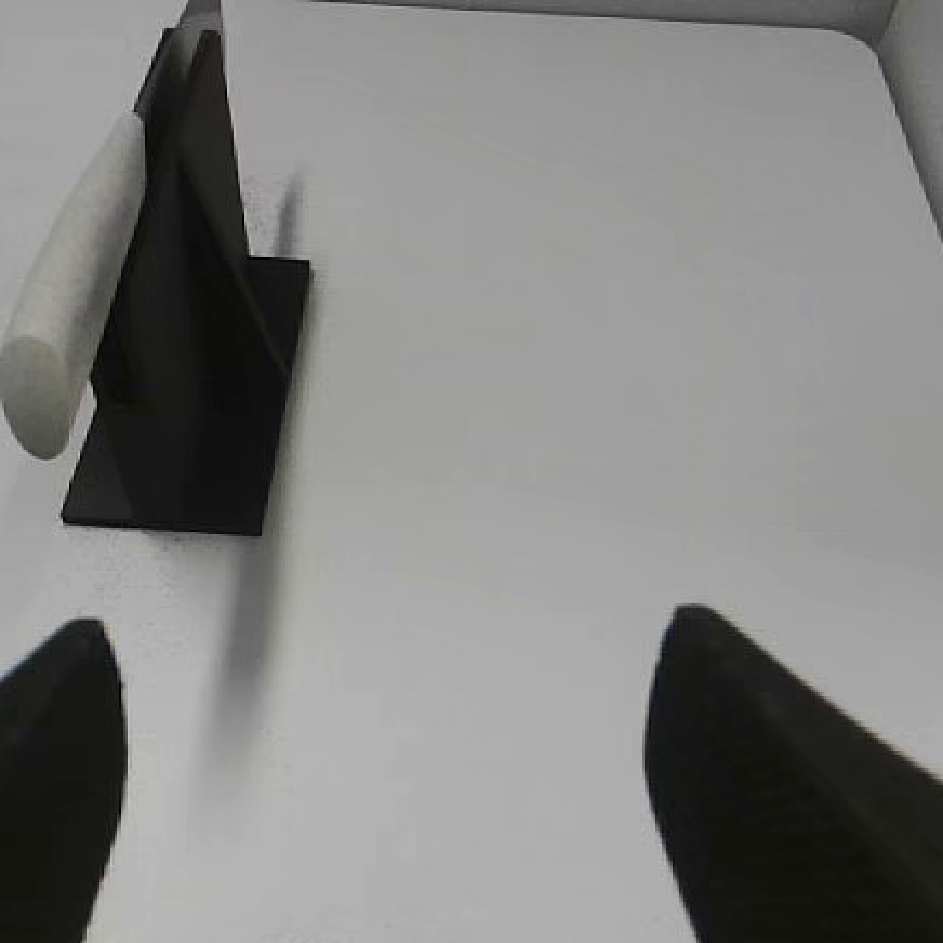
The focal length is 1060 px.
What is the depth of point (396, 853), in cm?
34.2
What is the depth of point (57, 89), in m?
0.587
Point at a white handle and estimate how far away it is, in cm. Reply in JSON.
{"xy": [68, 290], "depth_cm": 28.2}
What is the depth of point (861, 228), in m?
0.533
